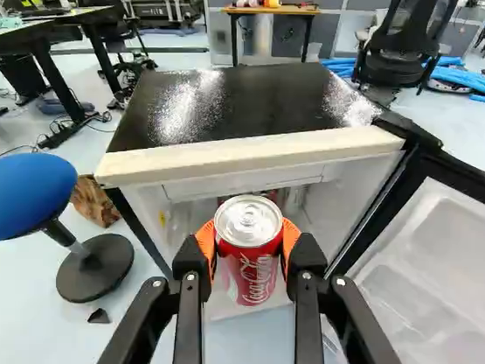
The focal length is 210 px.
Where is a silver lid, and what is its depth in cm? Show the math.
Pixel: (249, 220)
Opposite edges: (214, 220), (281, 220)
Span in pixels = 281 − 214 = 67 px
True span ≈ 5.5 cm
Distance = focal length × true span ÷ span in pixels = 210 × 5.5 ÷ 67 = 17.2 cm
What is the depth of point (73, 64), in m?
3.228
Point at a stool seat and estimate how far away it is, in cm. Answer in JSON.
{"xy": [17, 191], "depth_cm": 52.7}
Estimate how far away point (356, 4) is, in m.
2.462
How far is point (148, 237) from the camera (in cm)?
36.3
